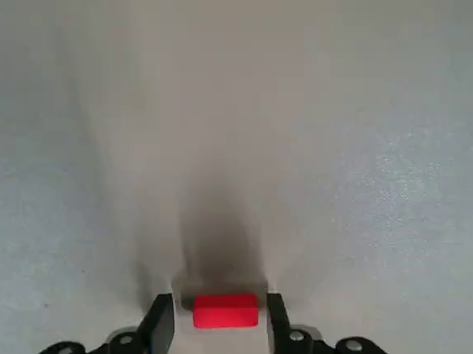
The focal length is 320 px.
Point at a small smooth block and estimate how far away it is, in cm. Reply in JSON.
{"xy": [216, 311], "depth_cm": 15.0}
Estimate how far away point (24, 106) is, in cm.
14.0
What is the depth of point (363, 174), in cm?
15.0
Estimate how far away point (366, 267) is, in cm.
16.0
